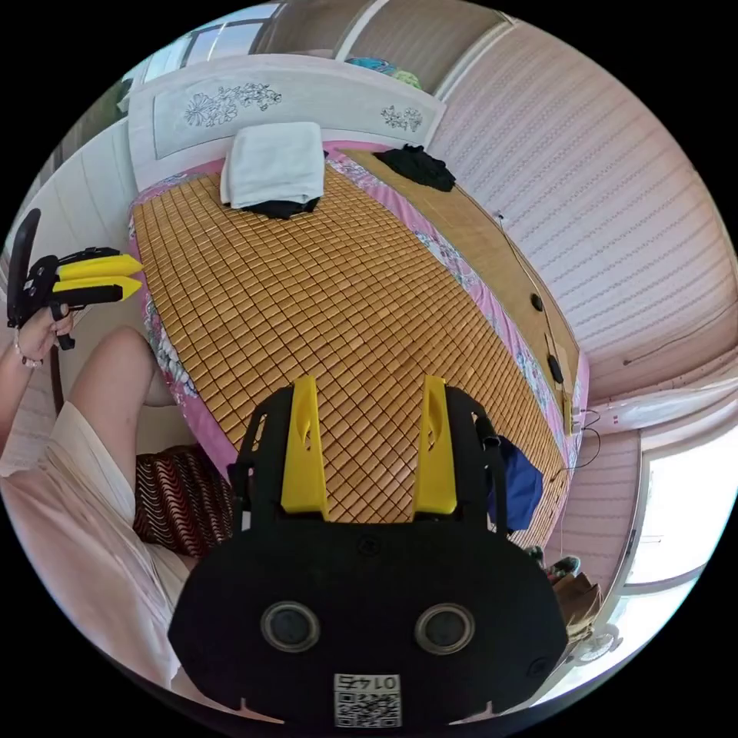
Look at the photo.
Let me know the depth of the spot at pixel (356, 300).
Approximately 46.0 cm
From the spot at pixel (356, 300), how far is the spot at pixel (408, 231)?
Approximately 37.7 cm
Which object lies further away from the lens, the spot at pixel (438, 250) or the spot at pixel (225, 301)?
The spot at pixel (438, 250)
how much further back is the spot at pixel (409, 317) compared to the spot at pixel (261, 386)
Approximately 15.8 cm
What's the distance to the spot at pixel (354, 487) from the camera position?
Approximately 34.1 cm
What distance separates the spot at pixel (408, 231) from the camera?
Approximately 61.0 cm
So how far is the spot at pixel (438, 250) from the spot at pixel (354, 487)?
Approximately 73.1 cm
